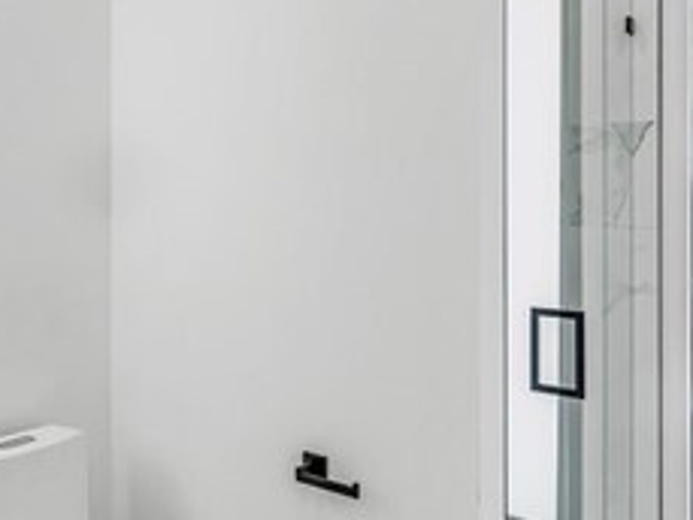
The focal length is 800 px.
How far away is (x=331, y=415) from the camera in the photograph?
5.88 feet

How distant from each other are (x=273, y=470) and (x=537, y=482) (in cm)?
55

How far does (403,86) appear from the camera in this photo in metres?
1.65

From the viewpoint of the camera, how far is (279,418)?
186cm

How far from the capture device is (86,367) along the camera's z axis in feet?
6.58

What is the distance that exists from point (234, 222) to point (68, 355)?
21.8 inches

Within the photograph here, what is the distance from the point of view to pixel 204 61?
188 cm

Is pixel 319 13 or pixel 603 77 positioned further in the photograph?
pixel 603 77

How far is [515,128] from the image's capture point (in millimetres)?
1751

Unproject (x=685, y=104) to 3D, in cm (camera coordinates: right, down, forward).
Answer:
(78, -40, 229)

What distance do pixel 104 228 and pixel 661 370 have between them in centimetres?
150

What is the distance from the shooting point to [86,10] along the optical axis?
6.31 ft

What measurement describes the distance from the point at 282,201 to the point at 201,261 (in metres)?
0.28

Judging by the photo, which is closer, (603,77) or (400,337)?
(400,337)

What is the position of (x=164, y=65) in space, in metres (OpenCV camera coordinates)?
(-0.46, -0.49, 1.93)

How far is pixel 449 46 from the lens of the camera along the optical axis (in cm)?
160

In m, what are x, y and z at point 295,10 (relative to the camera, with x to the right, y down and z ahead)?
(-0.12, -0.55, 1.76)

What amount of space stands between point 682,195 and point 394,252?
0.97m

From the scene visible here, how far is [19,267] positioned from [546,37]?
126 cm

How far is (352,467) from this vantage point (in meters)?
1.77
